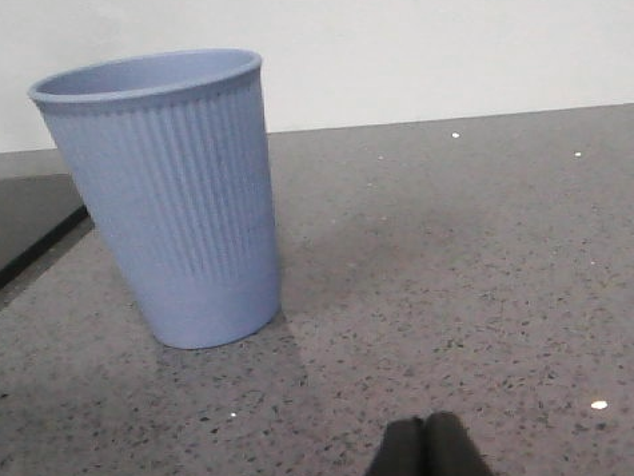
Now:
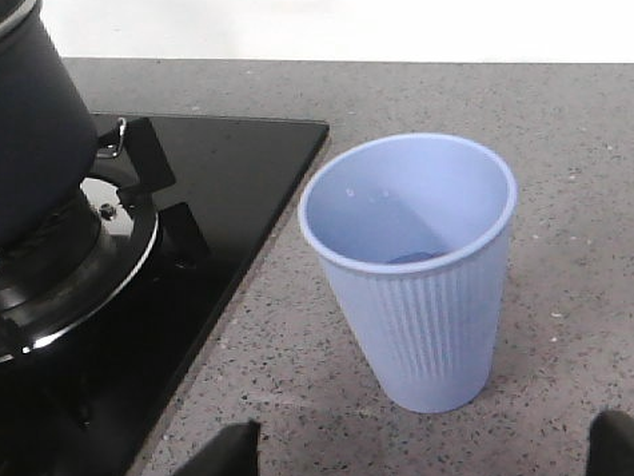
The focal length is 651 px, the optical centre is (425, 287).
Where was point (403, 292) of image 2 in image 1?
[137, 131]
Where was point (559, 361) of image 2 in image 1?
[352, 293]
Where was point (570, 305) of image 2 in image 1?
[364, 257]
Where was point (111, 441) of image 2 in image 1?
out of view
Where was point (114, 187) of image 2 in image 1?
out of view
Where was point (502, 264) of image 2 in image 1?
[254, 131]
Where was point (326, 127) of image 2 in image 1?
hidden
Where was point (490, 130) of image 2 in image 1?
[293, 166]
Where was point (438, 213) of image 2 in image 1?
hidden
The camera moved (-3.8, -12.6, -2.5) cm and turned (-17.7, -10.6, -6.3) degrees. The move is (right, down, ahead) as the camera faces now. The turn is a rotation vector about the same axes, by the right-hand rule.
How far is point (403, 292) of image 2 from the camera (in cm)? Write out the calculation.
Match in image 1: (137, 131)
Lens distortion: small
Corrected for the turn = (137, 131) rotated by (17.7, 10.6, 6.3) degrees = (275, -116)
Disparity in y = -116 - 292 = -408 px
Pixels from centre = -116 - 287 = -403 px
Depth = (focal length · move down - pixels from centre · move ahead) / disparity = (651 · (-12.6) - (-403) · (-2.5)) / (-408) = (-8202.6 - 1007.5) / (-408) = -9210.1 / (-408) = 22.6 cm
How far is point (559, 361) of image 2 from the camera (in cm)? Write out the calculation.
Match in image 1: (352, 293)
Lens distortion: small
Corrected for the turn = (352, 293) rotated by (17.7, 10.6, 6.3) degrees = (484, 84)
Disparity in y = 84 - 361 = -277 px
Pixels from centre = 84 - 287 = -203 px
Depth = (focal length · move down - pixels from centre · move ahead) / disparity = (651 · (-12.6) - (-203) · (-2.5)) / (-277) = (-8202.6 - 507.5) / (-277) = -8710.1 / (-277) = 31.4 cm
